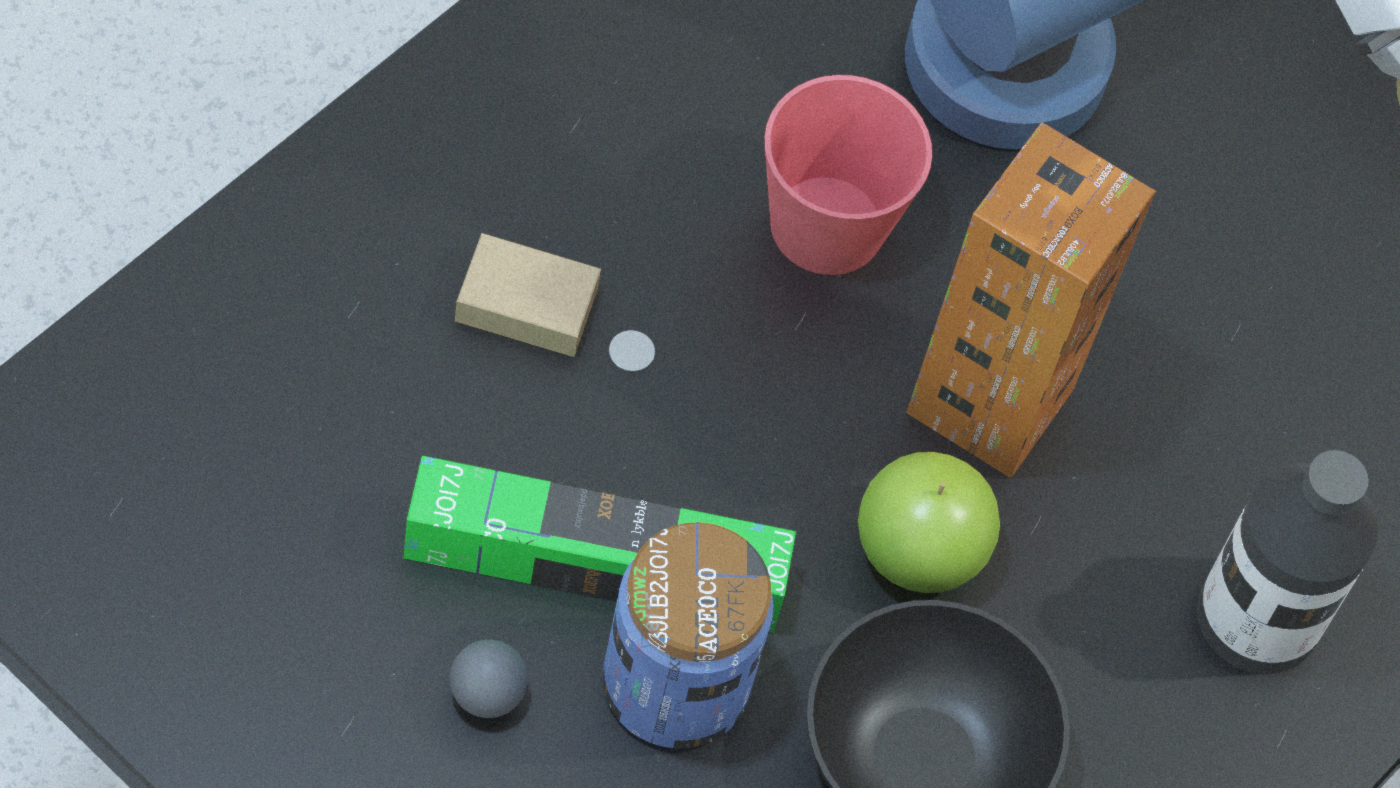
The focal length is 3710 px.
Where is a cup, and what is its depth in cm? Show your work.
Position in the image: (842, 170)
Endpoints: (779, 248), (888, 87)
Apparent size = √((888 - 779)² + (248 - 87)²) = 194 px
True size ≈ 10.7 cm
Distance = focal length · true size / apparent size = 3710 · 10.7 / 194 = 204.6 cm
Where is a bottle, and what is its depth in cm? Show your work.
Position in the image: (1289, 563)
Endpoints: (1235, 525), (1347, 593)
Apparent size = √((1347 - 1235)² + (593 - 525)²) = 131 px
True size ≈ 6.6 cm
Distance = focal length · true size / apparent size = 3710 · 6.6 / 131 = 186.9 cm
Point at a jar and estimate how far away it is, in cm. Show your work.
Position in the image: (687, 635)
Endpoints: (614, 614), (760, 655)
Apparent size = √((760 - 614)² + (655 - 614)²) = 152 px
True size ≈ 7.5 cm
Distance = focal length · true size / apparent size = 3710 · 7.5 / 152 = 183.1 cm
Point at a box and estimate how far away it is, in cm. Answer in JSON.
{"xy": [1027, 298], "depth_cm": 185.7}
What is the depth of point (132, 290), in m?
1.997
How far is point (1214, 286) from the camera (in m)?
2.073
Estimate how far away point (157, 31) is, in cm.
299.0
